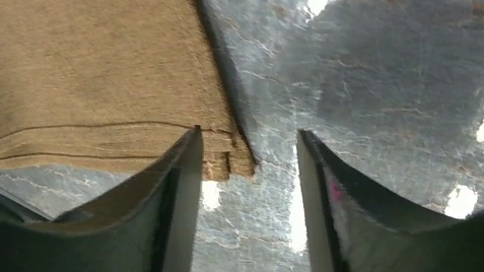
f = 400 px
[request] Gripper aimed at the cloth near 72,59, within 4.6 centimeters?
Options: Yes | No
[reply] No
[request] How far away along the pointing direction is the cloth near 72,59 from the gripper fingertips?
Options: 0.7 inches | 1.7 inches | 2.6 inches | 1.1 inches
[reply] 2.6 inches
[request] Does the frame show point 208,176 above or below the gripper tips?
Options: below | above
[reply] below
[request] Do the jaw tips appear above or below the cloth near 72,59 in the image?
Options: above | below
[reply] below
